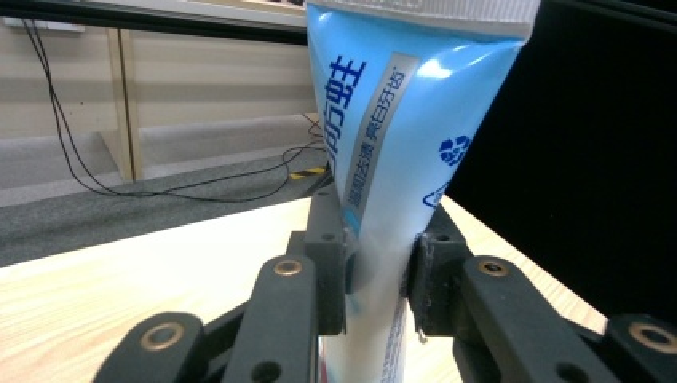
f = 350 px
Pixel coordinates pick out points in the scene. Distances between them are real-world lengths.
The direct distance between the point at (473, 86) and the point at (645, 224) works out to 113 cm.
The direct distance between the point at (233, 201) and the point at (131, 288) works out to 120 cm.
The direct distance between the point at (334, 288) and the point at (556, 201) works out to 114 cm.
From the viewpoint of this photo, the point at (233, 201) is 151 cm away.
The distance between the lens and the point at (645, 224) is 88 cm.
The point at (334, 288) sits 8 cm from the camera.
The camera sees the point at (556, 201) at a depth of 102 cm.
